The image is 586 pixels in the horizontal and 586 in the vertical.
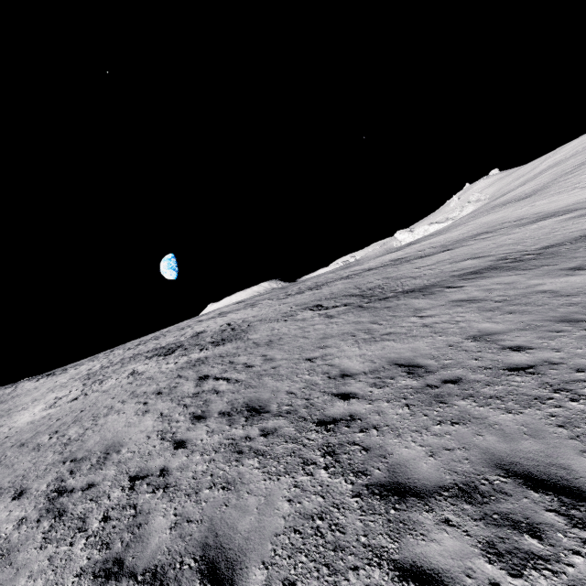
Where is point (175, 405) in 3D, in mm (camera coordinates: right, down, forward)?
(-3947, 3762, 9828)

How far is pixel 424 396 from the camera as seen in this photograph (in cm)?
600

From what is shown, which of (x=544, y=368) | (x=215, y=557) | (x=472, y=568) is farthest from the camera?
(x=544, y=368)

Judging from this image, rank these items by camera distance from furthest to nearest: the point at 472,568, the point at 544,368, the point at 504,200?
the point at 504,200, the point at 544,368, the point at 472,568

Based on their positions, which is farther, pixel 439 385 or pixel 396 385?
pixel 396 385

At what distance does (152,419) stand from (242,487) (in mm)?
5569

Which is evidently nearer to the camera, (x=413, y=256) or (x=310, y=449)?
(x=310, y=449)

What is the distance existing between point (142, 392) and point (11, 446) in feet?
16.9

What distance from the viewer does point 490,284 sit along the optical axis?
12.8 m

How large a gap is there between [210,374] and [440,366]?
8771mm

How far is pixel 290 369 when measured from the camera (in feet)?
32.2

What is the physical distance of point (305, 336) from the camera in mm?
13500

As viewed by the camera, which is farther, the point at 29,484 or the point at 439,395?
the point at 29,484

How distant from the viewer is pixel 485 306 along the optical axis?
33.7ft

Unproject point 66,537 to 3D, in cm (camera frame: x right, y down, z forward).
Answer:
(-393, 424, 509)

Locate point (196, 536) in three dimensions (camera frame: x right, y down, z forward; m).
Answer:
(-1.40, 3.51, 4.23)

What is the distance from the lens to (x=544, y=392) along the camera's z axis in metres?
5.12

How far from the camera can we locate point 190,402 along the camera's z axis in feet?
31.6

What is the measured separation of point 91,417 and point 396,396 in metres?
11.9

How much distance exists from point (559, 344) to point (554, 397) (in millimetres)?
2277

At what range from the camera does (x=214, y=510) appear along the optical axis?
461 centimetres

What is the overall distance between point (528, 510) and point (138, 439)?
8565 mm

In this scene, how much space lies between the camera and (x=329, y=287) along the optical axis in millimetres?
29266
